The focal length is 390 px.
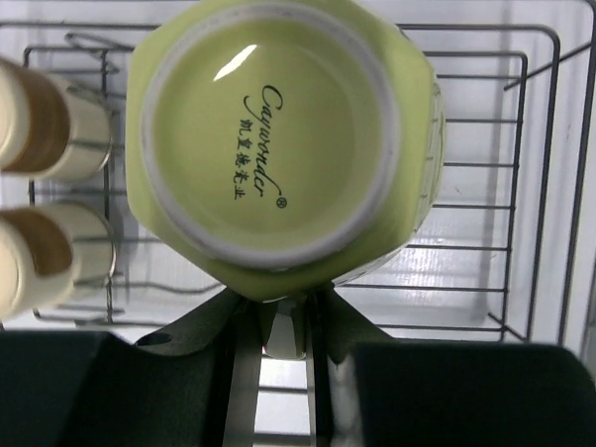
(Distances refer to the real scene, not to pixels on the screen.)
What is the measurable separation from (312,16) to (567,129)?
0.952 feet

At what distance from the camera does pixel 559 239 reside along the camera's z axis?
0.960 feet

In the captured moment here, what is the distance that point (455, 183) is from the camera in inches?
11.43

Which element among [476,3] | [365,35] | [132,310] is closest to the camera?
[365,35]

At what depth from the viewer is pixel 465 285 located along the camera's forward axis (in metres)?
0.297

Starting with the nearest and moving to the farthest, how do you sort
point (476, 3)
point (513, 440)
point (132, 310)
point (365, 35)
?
point (513, 440), point (365, 35), point (476, 3), point (132, 310)

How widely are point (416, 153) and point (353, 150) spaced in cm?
1.4

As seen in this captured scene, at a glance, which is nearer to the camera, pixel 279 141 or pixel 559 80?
pixel 279 141

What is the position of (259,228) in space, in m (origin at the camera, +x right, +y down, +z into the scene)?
(-0.008, 0.001, 0.083)

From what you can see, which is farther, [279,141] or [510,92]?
[510,92]

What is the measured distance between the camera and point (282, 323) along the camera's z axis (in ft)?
0.285

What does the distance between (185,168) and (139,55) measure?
2.6cm

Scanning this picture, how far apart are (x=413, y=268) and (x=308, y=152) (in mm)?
240

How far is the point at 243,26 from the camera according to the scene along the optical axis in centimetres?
7.6

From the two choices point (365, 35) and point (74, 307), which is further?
point (74, 307)

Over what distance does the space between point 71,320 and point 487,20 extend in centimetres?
41.1

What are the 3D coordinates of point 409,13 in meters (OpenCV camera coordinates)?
(0.082, -0.155, 0.283)

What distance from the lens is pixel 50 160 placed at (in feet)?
0.773

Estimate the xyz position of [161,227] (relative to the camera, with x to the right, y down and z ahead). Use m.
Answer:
(-0.030, 0.001, 0.085)

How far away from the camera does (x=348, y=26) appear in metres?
0.076

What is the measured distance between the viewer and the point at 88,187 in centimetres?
30.5

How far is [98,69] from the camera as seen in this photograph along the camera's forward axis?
307mm

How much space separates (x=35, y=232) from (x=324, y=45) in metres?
0.222
